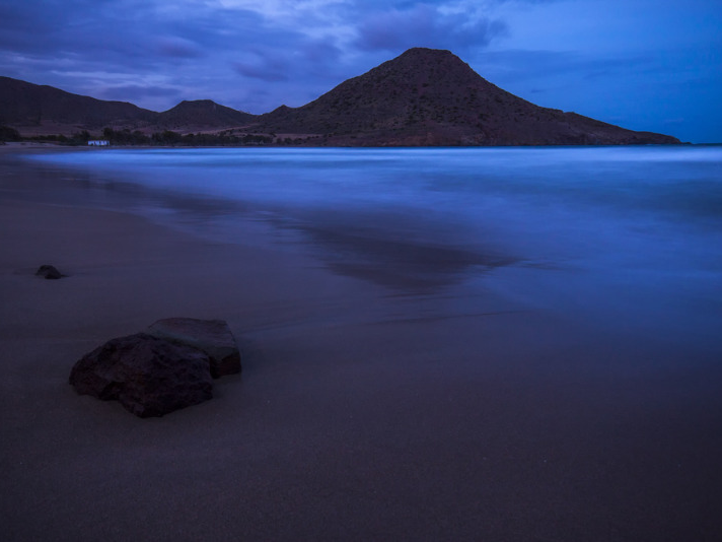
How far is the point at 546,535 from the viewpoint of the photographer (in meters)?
1.61

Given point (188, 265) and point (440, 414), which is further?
point (188, 265)

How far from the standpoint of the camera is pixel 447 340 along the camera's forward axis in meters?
3.13

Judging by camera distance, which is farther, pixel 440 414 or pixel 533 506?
pixel 440 414

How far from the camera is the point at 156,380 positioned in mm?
2142

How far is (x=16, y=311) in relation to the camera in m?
3.25

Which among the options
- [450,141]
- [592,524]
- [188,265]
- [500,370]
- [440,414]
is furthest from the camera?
[450,141]

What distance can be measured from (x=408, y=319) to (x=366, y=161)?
28.6 metres

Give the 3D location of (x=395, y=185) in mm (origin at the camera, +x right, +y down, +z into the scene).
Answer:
(1052, -2583, 15979)

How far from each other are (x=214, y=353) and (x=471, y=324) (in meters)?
1.70

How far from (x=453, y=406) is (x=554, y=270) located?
11.3 feet

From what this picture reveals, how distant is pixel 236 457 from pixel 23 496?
668 mm

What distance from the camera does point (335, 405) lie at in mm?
2301

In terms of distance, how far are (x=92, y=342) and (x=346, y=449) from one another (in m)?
1.67

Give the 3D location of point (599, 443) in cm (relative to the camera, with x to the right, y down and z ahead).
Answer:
(93, 67, 207)

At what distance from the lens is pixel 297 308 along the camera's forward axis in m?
3.62

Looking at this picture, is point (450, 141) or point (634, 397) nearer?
point (634, 397)

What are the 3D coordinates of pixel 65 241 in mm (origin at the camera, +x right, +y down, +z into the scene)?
(-3154, -320, 5604)

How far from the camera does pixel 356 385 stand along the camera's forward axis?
250 cm

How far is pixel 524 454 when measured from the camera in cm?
199

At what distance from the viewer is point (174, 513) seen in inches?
64.1

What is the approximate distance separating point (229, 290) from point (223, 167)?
21.0m

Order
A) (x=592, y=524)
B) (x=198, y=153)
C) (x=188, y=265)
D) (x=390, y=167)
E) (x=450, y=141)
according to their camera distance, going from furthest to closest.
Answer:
(x=450, y=141) > (x=198, y=153) > (x=390, y=167) > (x=188, y=265) > (x=592, y=524)
